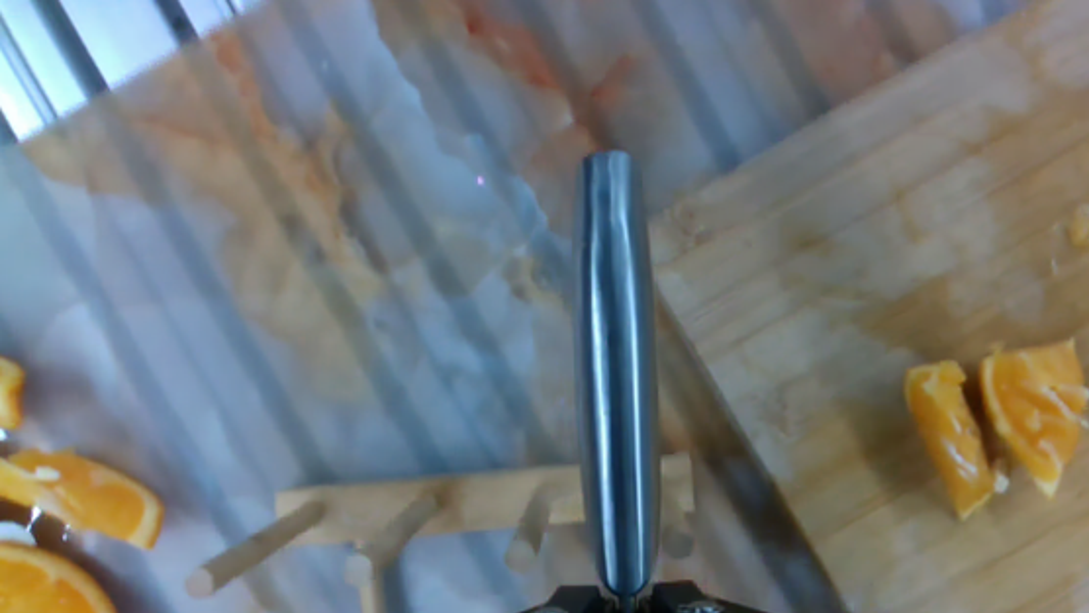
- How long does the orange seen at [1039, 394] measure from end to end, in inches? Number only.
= 1.8
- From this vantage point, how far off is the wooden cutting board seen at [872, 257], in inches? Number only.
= 12.9
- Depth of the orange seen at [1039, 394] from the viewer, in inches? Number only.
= 12.0
